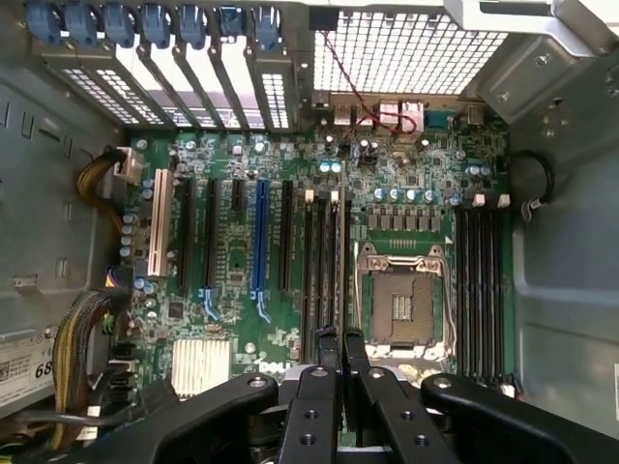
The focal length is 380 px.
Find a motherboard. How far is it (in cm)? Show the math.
Location: (263, 239)
Endpoints: (114, 264), (509, 243)
Size in the image = sqrt((509 - 114)^2 + (264 - 243)^2) = 396 px
Real size: about 32.7 cm
Distance from the camera = focal length * real size / size in the image = 380 * 32.7 / 396 = 31.4 cm
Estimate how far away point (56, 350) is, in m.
0.222
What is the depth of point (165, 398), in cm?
25.4
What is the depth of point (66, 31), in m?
0.212
